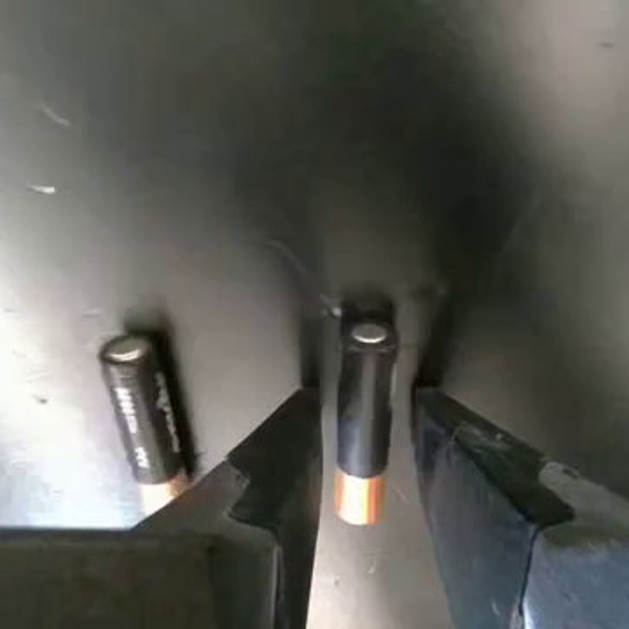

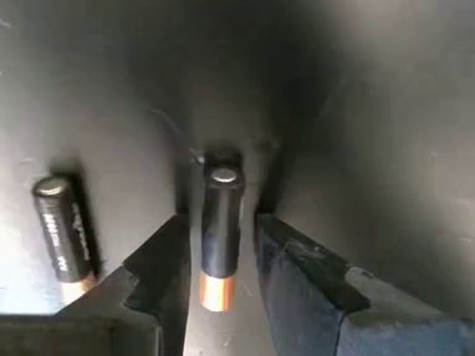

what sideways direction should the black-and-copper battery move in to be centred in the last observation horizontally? Right.
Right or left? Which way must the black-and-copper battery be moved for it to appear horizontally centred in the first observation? Right.
